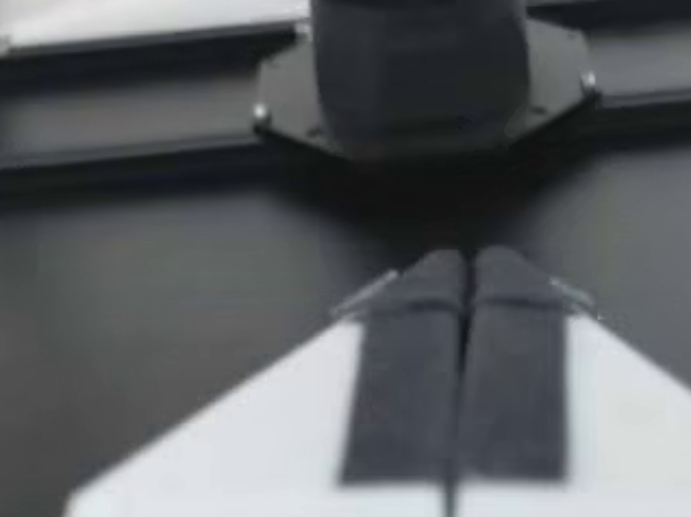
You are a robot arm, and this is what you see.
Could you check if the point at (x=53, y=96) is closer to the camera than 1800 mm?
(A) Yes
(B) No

(A)

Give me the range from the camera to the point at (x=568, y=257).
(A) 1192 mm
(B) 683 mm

(B)

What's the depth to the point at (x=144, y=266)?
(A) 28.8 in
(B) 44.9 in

(A)

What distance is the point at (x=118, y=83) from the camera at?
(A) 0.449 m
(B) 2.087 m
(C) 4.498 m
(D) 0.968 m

(D)

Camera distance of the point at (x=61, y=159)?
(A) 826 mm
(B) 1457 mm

(A)

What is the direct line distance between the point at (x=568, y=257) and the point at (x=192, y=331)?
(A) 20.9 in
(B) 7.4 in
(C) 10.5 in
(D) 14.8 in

(B)

